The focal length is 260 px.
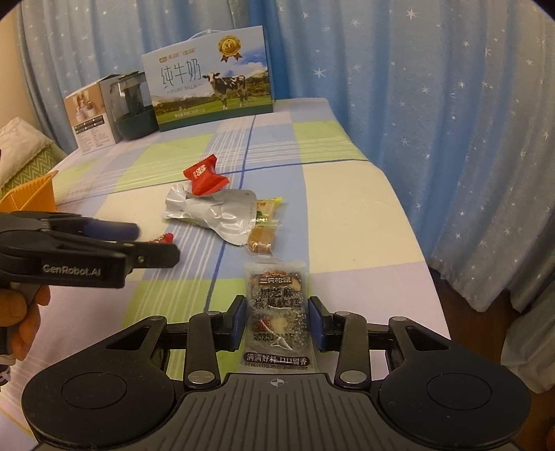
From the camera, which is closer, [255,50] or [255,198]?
[255,198]

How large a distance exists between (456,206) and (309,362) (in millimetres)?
939

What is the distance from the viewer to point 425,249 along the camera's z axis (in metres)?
0.949

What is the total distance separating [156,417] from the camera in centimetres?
4.1

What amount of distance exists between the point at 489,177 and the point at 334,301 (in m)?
0.846

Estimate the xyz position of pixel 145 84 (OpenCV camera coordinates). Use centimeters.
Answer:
(-30.7, -36.4, 46.9)

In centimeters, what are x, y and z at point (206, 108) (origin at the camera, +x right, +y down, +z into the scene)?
(-15.4, -29.1, 50.9)

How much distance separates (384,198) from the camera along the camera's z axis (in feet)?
0.844

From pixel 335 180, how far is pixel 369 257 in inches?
4.74

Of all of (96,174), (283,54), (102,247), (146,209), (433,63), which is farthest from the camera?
(283,54)

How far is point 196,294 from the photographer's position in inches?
7.69

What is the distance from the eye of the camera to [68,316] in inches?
7.25

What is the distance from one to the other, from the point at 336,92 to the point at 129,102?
21.19 inches

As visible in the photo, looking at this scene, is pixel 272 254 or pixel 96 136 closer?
pixel 272 254

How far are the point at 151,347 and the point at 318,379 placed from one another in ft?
0.162

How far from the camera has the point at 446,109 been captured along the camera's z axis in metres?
0.540

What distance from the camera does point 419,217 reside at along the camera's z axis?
2.591 feet

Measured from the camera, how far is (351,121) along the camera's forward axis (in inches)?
25.84

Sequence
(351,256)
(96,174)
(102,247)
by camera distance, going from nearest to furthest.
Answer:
(102,247) → (351,256) → (96,174)

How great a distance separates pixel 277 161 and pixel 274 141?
7.3 centimetres

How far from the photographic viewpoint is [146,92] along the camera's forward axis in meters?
0.484

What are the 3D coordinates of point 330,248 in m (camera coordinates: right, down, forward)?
(0.045, 0.007, 0.215)

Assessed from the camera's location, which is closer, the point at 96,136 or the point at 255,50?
the point at 255,50
